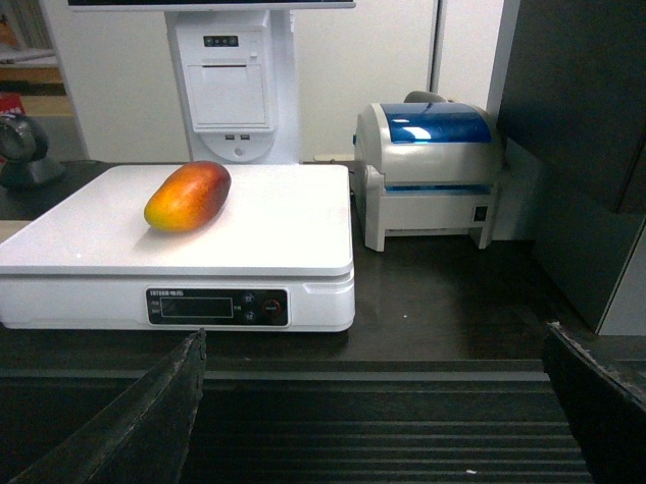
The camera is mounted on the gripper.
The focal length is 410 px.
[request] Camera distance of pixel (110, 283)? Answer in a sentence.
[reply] Relative to the camera, pixel (110, 283) sits at a depth of 38.2 centimeters.
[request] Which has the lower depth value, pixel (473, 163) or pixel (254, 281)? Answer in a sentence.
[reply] Of pixel (254, 281) and pixel (473, 163), the one nearer the lens is pixel (254, 281).
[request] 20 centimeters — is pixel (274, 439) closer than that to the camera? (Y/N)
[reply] N
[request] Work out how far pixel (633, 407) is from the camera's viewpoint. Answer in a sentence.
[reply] Looking through the camera, pixel (633, 407) is about 7.1 centimeters away.
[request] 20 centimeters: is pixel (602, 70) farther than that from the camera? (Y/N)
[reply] Y
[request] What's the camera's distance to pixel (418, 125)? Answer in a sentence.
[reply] Looking through the camera, pixel (418, 125) is about 51.2 centimeters away.
